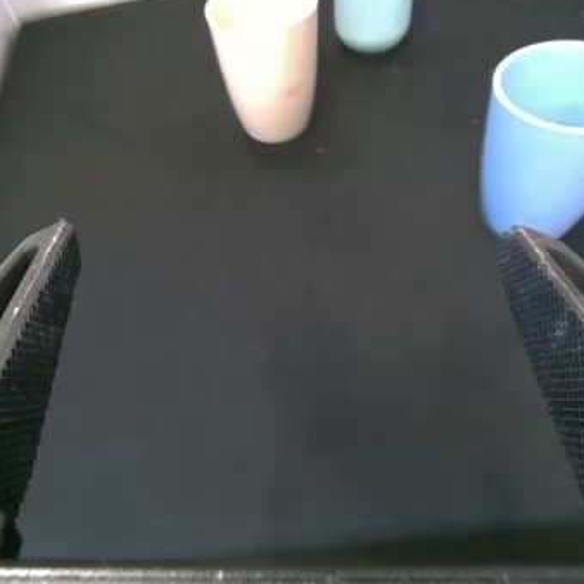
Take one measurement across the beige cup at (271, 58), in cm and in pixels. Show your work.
Real size: about 7.3 cm
Endpoints: (218, 58), (317, 58)
Apparent size = 317 - 218 = 99 px
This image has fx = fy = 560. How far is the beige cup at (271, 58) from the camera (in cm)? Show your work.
Depth = focal length * real size / apparent size = 560 * 7.3 / 99 = 41.3 cm
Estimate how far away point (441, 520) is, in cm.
26.8
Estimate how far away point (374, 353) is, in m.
0.325
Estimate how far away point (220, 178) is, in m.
0.435
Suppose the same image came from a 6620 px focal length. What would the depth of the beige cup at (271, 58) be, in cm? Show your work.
Depth = focal length * real size / apparent size = 6620 * 7.3 / 99 = 488.1 cm
